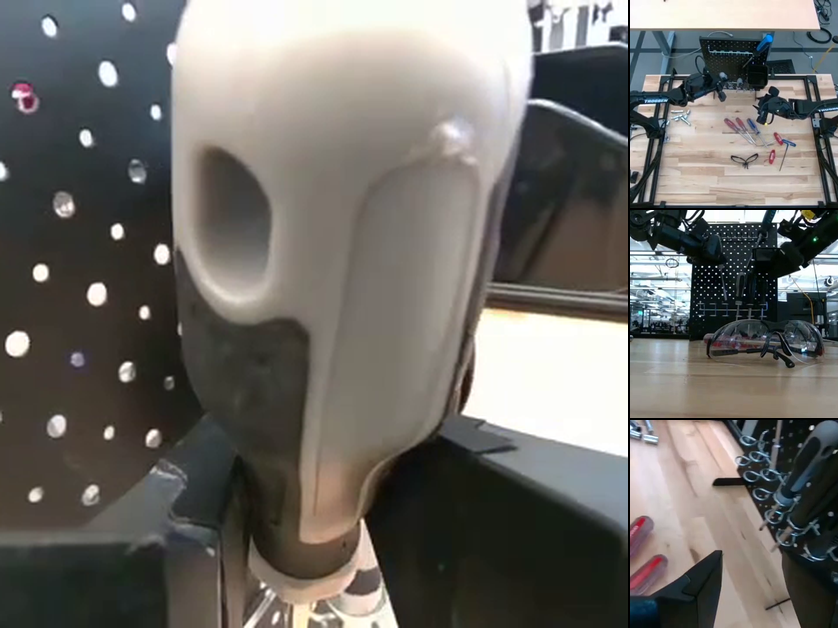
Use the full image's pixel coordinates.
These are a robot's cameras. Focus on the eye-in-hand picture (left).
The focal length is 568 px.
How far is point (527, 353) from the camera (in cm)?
51.3
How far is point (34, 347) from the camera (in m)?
0.133
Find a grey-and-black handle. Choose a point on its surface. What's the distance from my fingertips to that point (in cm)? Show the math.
Where the fingertips would meet: pixel (313, 417), depth ≈ 11.0 cm
Grey-and-black handle: pixel (335, 262), depth ≈ 5.4 cm
Ahead = object depth - fingertip depth = 5.4 - 11.0 = -5.6 cm
Right of the fingertips ≈ -0.3 cm
Down from the fingertips ≈ -2.4 cm
Distance = √(ahead² + right² + down²) = √((-5.6)² + (-0.3)² + (-2.4)²) = 6.1 cm
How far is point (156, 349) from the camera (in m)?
0.161
